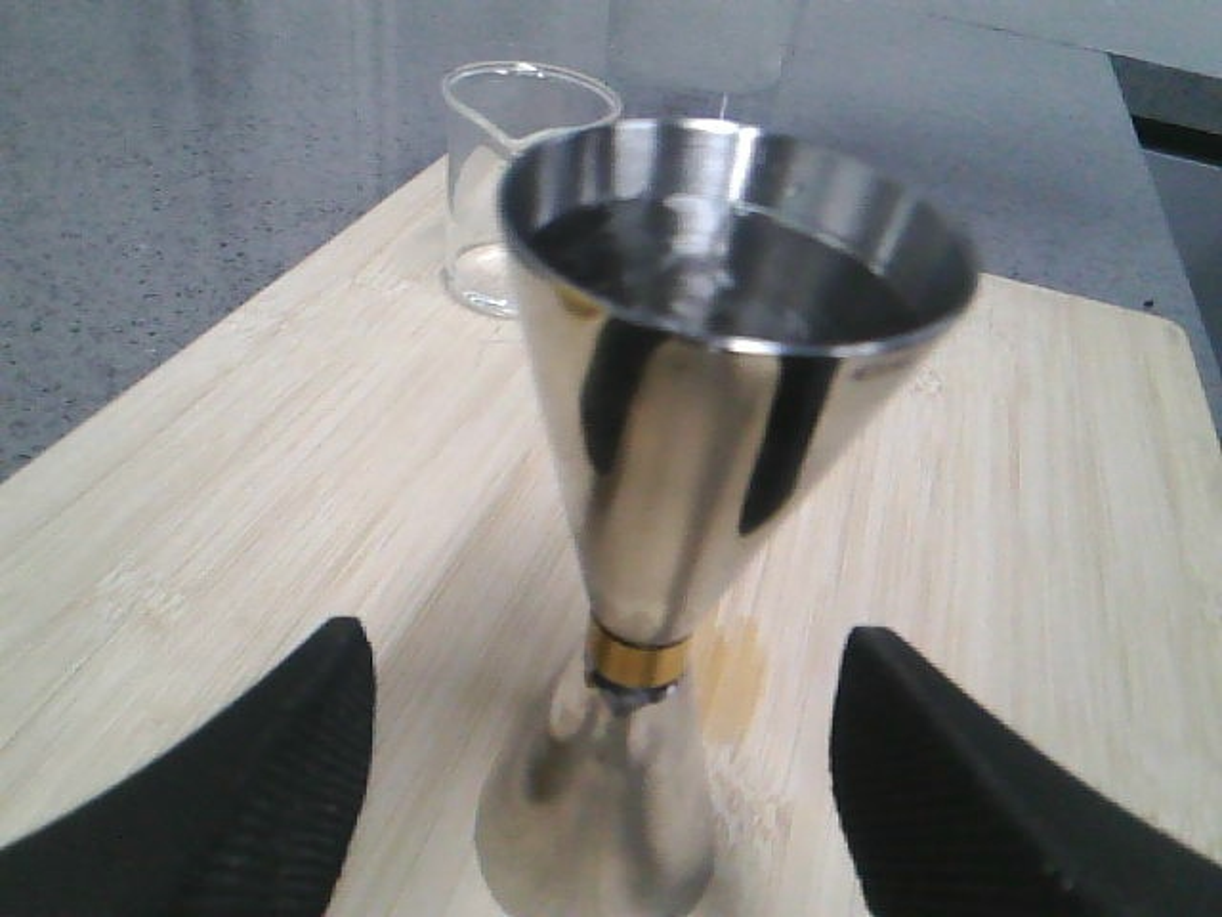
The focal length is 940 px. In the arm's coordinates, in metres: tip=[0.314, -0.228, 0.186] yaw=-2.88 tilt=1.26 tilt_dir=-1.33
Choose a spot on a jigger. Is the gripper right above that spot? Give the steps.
Jigger: pixel (695, 497)
Where the gripper would land: (608, 687)
Offset right in the image ≈ 0.005 m
Offset up in the image ≈ -0.002 m
Image right, in the arm's axes = (cos(yaw), sin(yaw)) = (cos(-2.88), sin(-2.88)) = (-0.966, -0.259)
Image up, in the arm's axes = (-sin(yaw), cos(yaw)) = (0.259, -0.966)
Move = offset right · image right + offset up · image up = 0.005 · (-0.966, -0.259) + (-0.002) · (0.259, -0.966) = (-0.005, 0.001) m
New position = tip + move = (0.314, -0.228) + (-0.005, 0.001) = (0.309, -0.227) m
Length of the move = √((-0.005)² + 0.001²) = 0.005 m
Lined up (within 0.02 m)? 0.005 < 0.02, so yes
